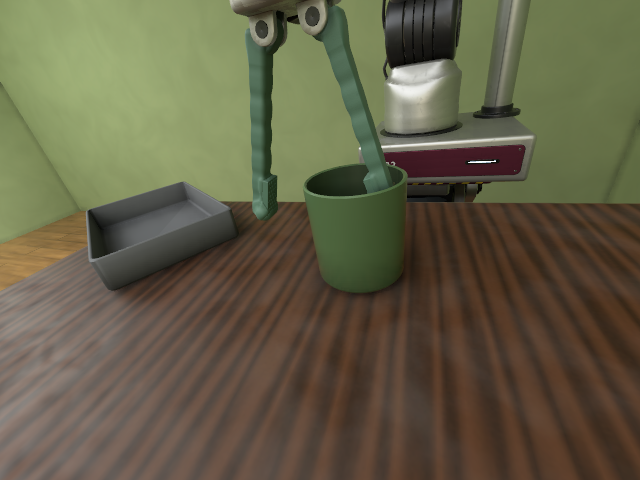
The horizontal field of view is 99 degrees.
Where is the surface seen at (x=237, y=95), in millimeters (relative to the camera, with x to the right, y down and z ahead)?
(-645, -1130, 2147)

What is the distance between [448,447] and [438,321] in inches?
3.13

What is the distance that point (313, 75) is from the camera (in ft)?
6.200

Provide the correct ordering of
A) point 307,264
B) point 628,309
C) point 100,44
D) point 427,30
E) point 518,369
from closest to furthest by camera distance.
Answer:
point 518,369 → point 628,309 → point 307,264 → point 427,30 → point 100,44

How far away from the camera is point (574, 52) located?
55.81 inches

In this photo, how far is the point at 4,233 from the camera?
3057 mm

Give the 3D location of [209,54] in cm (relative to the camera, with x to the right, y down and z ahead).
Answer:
(-82.8, -139.0, 205.7)

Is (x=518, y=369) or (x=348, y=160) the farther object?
(x=348, y=160)

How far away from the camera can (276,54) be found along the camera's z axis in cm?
190.1

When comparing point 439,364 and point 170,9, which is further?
point 170,9

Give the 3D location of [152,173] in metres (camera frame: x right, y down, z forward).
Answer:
(-1.768, -0.702, 2.899)

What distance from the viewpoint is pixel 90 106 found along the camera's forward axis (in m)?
2.715

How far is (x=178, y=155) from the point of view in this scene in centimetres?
265.5

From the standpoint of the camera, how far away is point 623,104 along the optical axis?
1.454 meters

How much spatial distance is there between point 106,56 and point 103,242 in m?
2.959

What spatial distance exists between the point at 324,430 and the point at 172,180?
125.78 inches

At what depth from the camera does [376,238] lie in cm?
20.1

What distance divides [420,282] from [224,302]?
6.79 inches

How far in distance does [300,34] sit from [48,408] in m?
2.169

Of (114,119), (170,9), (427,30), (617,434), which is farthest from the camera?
(114,119)

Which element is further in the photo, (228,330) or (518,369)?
(228,330)

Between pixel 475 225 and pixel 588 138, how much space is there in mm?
1952

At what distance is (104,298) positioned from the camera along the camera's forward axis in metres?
0.278
